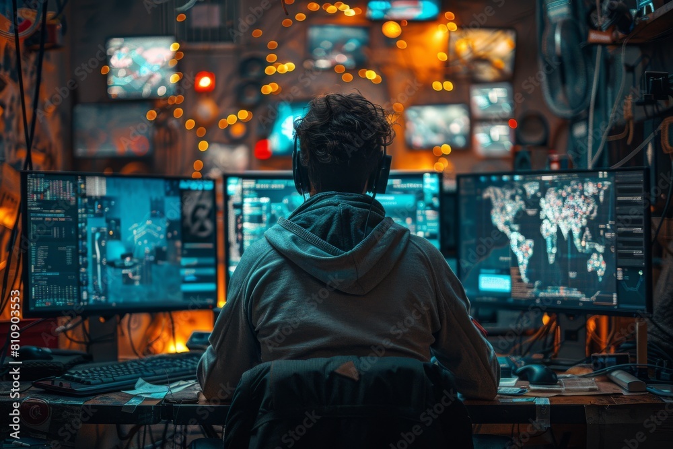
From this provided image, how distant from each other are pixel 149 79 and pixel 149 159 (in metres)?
0.46

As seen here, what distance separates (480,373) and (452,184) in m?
2.15

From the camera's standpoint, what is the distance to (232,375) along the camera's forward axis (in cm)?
128

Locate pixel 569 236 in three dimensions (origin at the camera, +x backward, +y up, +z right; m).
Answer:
(-1.79, -0.04, 0.69)

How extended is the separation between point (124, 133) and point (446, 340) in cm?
274

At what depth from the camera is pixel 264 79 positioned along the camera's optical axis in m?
3.52

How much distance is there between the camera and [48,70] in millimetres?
3104

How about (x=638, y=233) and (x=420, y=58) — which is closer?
(x=638, y=233)

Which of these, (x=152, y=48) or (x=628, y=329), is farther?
(x=152, y=48)

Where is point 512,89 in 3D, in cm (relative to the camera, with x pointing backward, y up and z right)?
(-349, 78, 102)

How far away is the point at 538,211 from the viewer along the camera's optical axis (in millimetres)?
1854

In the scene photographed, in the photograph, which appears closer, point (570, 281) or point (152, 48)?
point (570, 281)

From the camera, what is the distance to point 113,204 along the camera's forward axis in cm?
187

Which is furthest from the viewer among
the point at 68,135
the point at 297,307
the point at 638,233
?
the point at 68,135

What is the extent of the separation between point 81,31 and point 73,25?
6 cm

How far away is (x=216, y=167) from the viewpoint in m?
3.52

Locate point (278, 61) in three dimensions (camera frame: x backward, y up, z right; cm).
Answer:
(-354, 96, -34)

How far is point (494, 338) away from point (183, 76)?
2.41m

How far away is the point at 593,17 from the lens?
7.01ft

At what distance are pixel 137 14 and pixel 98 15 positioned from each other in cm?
23

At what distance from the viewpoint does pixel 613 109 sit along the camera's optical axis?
2127 millimetres

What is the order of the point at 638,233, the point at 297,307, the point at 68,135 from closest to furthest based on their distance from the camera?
the point at 297,307 < the point at 638,233 < the point at 68,135

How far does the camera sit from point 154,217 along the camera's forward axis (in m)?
1.93
